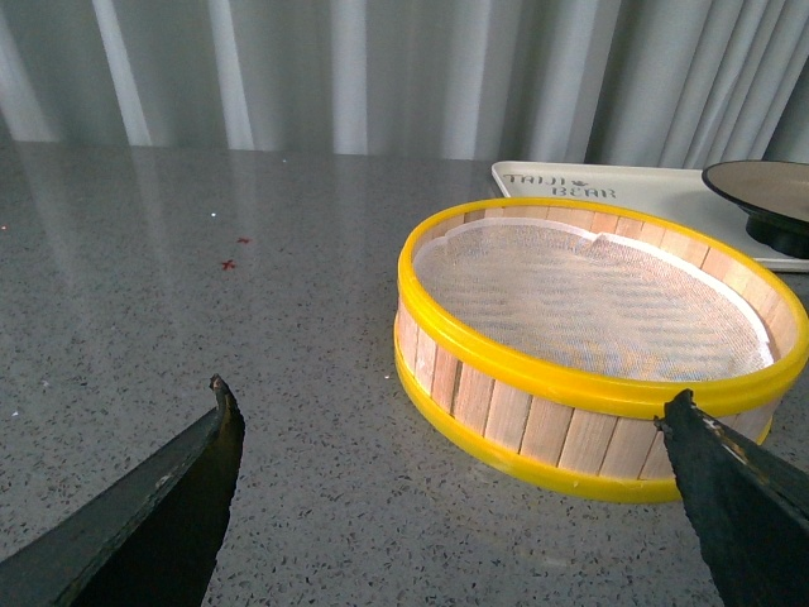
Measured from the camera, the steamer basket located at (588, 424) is 8.2 inches away.
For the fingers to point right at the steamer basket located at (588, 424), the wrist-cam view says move down.
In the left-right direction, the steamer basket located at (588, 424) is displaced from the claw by 2.7 inches to the right.
